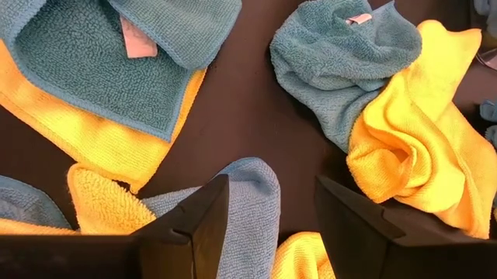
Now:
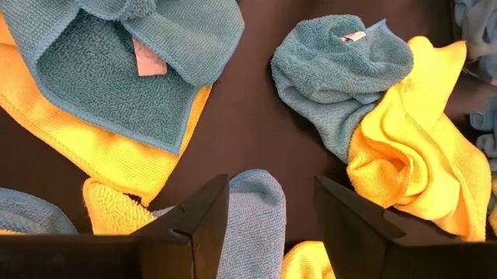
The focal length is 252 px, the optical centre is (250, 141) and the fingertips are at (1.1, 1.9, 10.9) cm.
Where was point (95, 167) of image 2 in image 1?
[83, 153]
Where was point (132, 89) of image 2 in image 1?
[121, 72]
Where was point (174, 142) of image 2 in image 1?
[165, 128]
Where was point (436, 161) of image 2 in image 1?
[441, 152]
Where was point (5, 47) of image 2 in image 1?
out of view
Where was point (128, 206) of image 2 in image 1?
[116, 193]
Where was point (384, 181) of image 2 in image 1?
[385, 172]
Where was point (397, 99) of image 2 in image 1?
[403, 87]
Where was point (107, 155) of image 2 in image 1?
[96, 140]
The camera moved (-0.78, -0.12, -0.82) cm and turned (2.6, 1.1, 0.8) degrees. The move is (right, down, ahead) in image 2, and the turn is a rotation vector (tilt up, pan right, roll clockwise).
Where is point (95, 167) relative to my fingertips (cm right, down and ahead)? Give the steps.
Match in image 1: (83, 153)
Lens distortion: small
Without the rotation = (83, 153) rotated by (-2.6, -1.1, -0.8) degrees = (76, 167)
Disparity in x = 76 - 95 = -19 px
Pixels from centre = 76 - 250 = -174 px
Depth = (focal length * move right - pixels from centre * move ahead) / disparity = (252 * (-0.78) - (-174) * (-0.82)) / (-19) = (-196.56 - 142.68) / (-19) = -339.24 / (-19) = 17.9 cm
Right of the camera = (x - centre x) * depth / focal length = (95 - 250) * 17.9 / 252 = -11.0 cm
Down from the camera = (y - centre y) * depth / focal length = (167 - 141) * 17.9 / 252 = 1.8 cm
From the fingertips = (right, down, depth) - fingertips = (-11.0, 1.8, 17.9) - (1.1, 1.9, 10.9) = (-12.1, -0.1, 7.0) cm
Between the fingers? no
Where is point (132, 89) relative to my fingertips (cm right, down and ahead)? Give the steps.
Match in image 1: (121, 72)
Lens distortion: small
Without the rotation = (121, 72) rotated by (-2.6, -1.1, -0.8) degrees = (115, 85)
Disparity in x = 115 - 132 = -17 px
Pixels from centre = 115 - 250 = -135 px
Depth = (focal length * move right - pixels from centre * move ahead) / disparity = (252 * (-0.78) - (-135) * (-0.82)) / (-17) = (-196.56 - 110.7) / (-17) = -307.26 / (-17) = 18.1 cm
Right of the camera = (x - centre x) * depth / focal length = (132 - 250) * 18.1 / 252 = -8.5 cm
Down from the camera = (y - centre y) * depth / focal length = (89 - 141) * 18.1 / 252 = -3.7 cm
From the fingertips = (right, down, depth) - fingertips = (-8.5, -3.7, 18.1) - (1.1, 1.9, 10.9) = (-9.6, -5.6, 7.2) cm
Between the fingers? no
